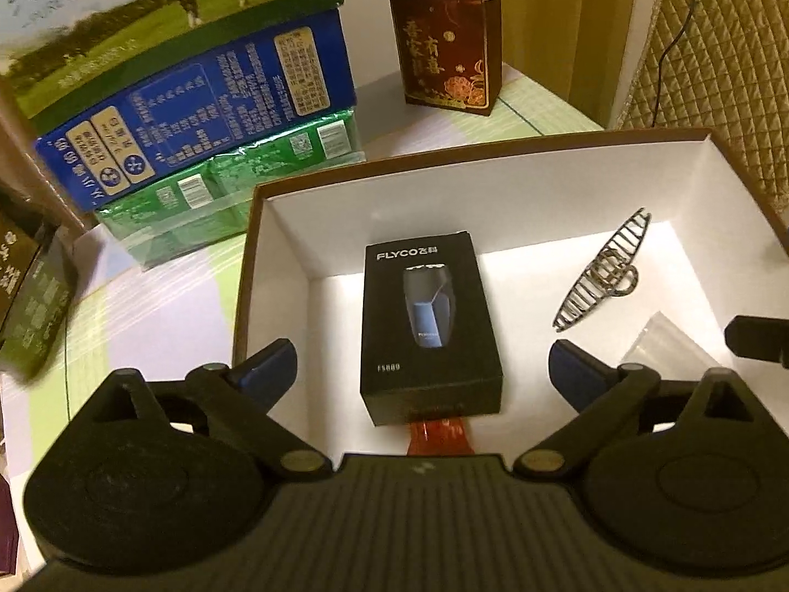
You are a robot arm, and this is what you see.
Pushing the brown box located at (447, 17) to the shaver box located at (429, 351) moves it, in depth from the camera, closer
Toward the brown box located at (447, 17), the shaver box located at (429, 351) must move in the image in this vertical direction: up.
